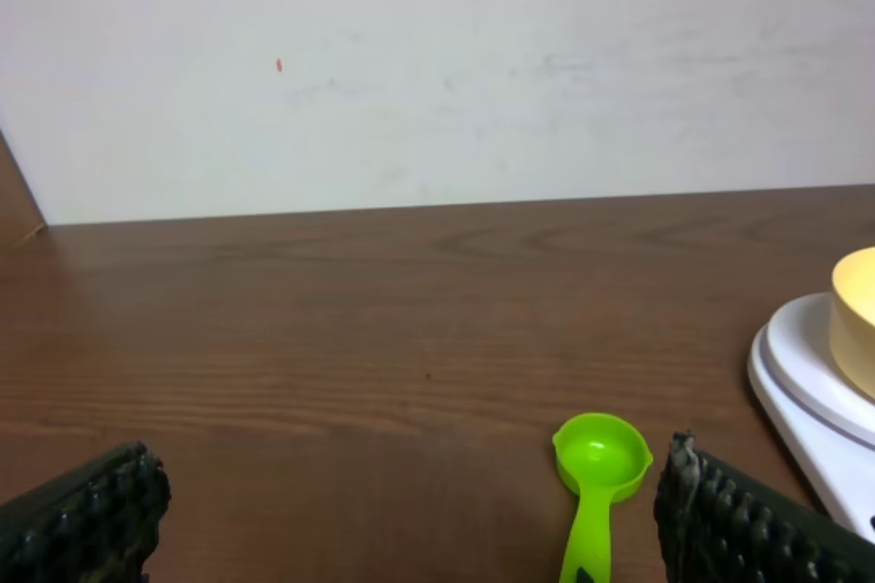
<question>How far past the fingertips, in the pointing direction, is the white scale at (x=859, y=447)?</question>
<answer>Close to 126mm.</answer>
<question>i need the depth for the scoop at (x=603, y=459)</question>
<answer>I'd say 278mm.</answer>
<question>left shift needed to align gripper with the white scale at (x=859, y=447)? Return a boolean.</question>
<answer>false</answer>
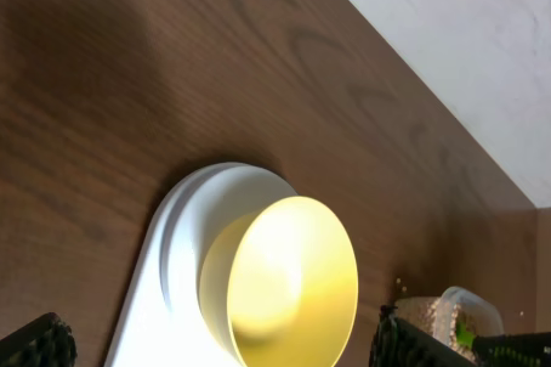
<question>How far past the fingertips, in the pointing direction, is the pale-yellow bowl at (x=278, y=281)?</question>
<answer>Close to 169mm.</answer>
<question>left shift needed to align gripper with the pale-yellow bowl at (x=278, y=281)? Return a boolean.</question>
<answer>false</answer>
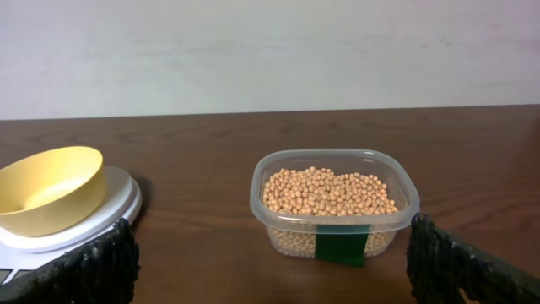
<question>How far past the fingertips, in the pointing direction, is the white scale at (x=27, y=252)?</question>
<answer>Close to 132mm.</answer>
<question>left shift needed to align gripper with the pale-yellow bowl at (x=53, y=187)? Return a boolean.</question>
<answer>true</answer>
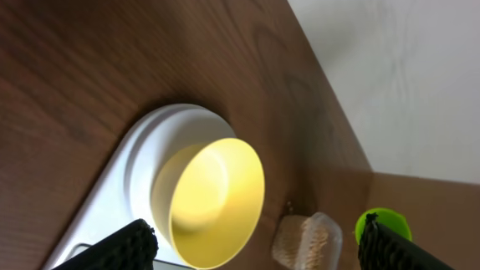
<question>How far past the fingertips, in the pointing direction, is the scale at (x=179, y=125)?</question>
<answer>Close to 166mm.</answer>
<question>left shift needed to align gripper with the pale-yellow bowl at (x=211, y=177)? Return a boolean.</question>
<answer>true</answer>
